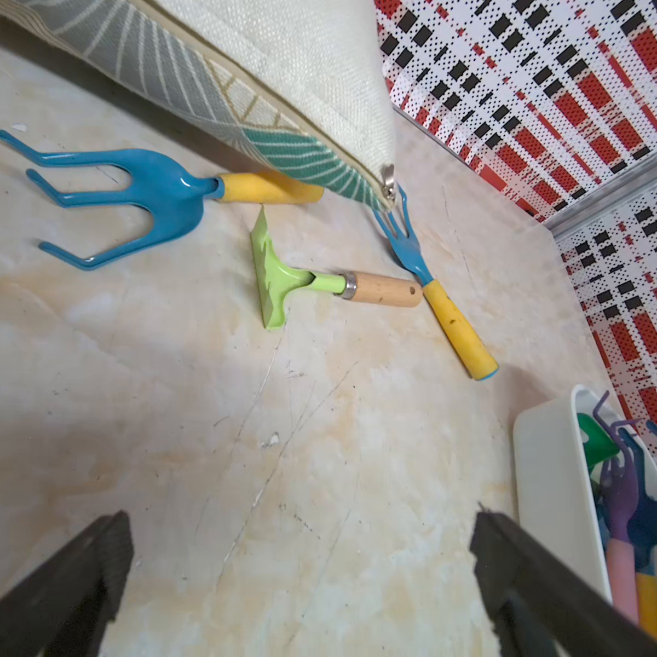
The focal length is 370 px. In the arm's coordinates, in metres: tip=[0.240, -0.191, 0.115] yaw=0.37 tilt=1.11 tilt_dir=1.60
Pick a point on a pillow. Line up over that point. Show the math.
Pillow: at (266, 71)
Spot straight below the gripper: (169, 544)
Offset right in the picture ≈ -0.020 m (measured in the arm's xy plane; from this camera angle, the point appears right of the landing spot)
Offset up in the picture ≈ 0.185 m
Picture right, in the arm's axes = (cos(yaw), sin(yaw)) = (cos(0.37), sin(0.37)) = (0.932, 0.362)
Picture up, in the arm's axes = (-sin(yaw), cos(yaw)) = (-0.362, 0.932)
Move = offset right × picture right + offset up × picture up = -0.020 × (0.932, 0.362) + 0.185 × (-0.362, 0.932) = (-0.086, 0.165) m
Target = tip + move = (0.240, -0.191) + (-0.086, 0.165) = (0.154, -0.026) m
Length of the move = √((-0.086)² + 0.165²) = 0.186 m
Lined up before moving (within 0.02 m)? 0.186 ≥ 0.02, so no
